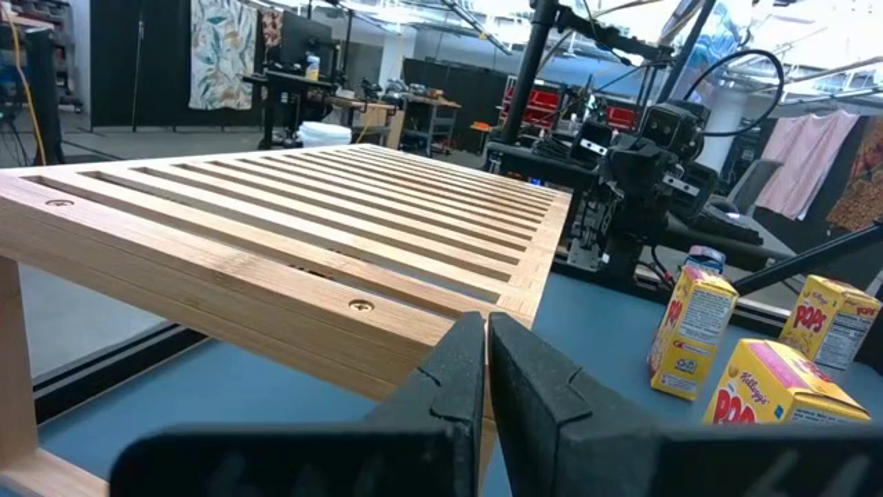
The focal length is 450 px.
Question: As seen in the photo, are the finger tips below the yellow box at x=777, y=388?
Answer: no

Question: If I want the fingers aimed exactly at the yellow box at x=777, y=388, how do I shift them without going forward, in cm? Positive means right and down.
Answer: (19.0, 11.3)

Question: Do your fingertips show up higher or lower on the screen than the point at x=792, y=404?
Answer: higher

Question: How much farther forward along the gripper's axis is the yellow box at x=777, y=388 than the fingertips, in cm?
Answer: 12.7

